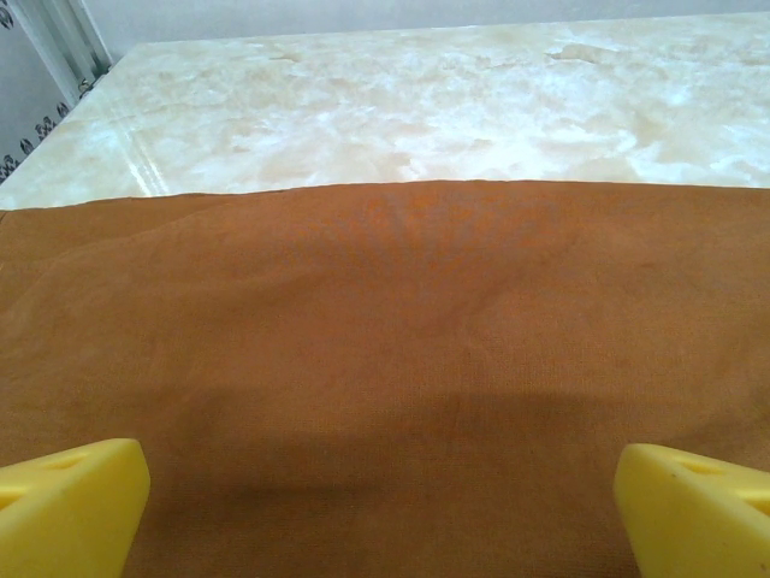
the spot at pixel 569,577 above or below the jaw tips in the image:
below
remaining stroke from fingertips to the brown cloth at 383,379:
6.2 cm
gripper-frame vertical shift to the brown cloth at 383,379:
down: 2.5 cm
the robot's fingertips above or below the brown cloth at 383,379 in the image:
below
